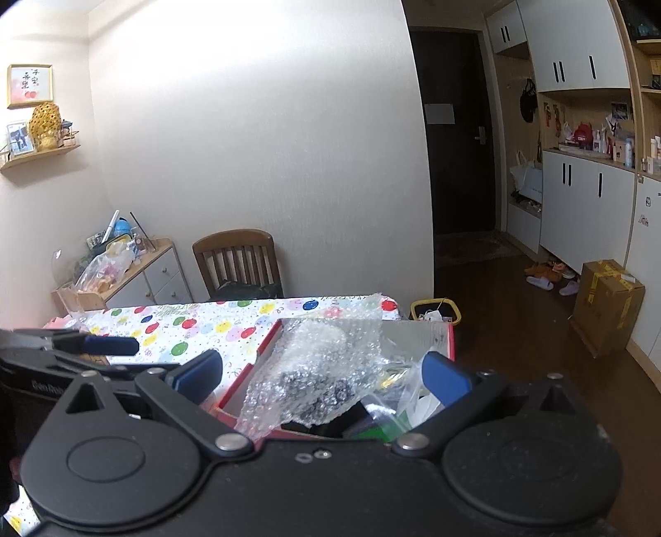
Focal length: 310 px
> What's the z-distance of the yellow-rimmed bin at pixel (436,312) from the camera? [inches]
55.3in.
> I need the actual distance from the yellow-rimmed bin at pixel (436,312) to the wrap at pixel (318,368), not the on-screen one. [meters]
1.183m.
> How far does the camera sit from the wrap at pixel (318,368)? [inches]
13.9in.
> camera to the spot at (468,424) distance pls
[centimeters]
6.3cm.
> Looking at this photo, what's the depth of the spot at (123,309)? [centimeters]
87.2cm.
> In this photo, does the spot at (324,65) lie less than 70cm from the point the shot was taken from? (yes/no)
No.
